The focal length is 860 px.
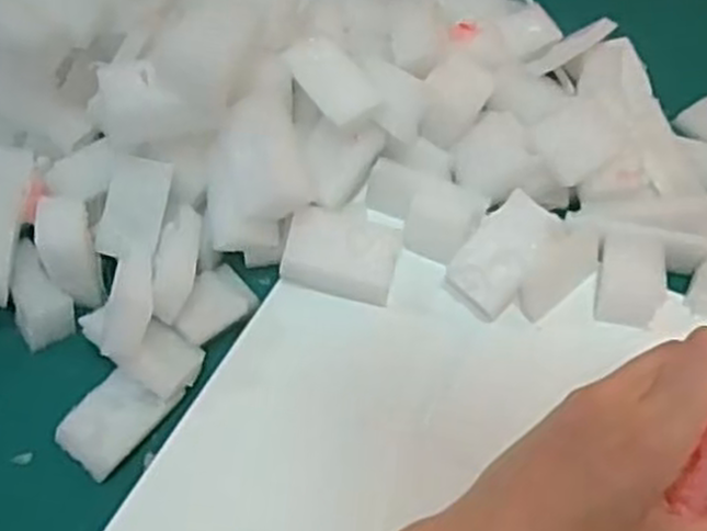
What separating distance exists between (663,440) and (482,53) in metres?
0.247

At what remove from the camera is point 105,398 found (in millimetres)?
360

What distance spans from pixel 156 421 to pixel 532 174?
8.29 inches

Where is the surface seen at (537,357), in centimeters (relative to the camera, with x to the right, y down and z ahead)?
(8.1, 3.9, 39.1)

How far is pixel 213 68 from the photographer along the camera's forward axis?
14.36 inches

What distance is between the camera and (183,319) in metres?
0.381

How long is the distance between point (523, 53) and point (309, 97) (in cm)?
14.0

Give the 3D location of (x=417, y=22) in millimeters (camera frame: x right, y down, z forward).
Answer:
(30, -119, 413)

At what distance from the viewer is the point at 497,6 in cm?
48.3

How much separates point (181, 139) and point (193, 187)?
2.3cm

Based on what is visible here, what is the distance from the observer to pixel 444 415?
37.0 centimetres

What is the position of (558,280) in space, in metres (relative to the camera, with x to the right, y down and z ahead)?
(0.094, 0.006, 0.406)

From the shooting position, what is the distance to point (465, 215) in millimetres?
413

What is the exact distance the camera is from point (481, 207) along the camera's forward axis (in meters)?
0.413

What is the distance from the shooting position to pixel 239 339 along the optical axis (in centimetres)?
39.4

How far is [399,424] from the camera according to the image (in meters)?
0.368

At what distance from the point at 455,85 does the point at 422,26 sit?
0.033m
